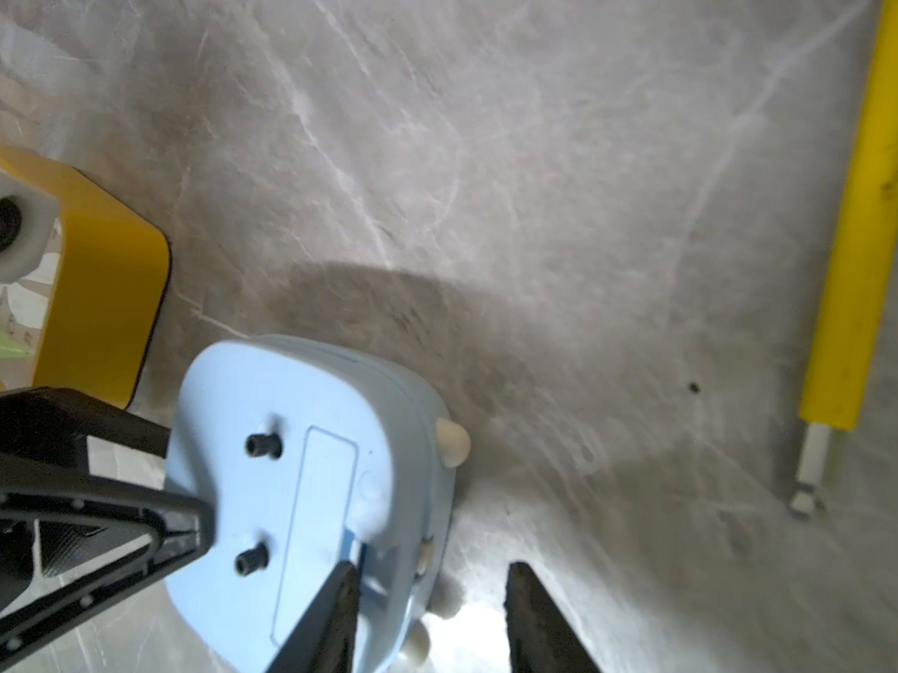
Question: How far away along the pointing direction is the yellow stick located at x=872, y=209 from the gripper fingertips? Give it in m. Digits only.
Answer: 0.024

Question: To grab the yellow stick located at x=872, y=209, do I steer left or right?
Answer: right

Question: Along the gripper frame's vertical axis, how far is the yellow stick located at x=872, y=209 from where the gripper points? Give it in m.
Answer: up by 0.076

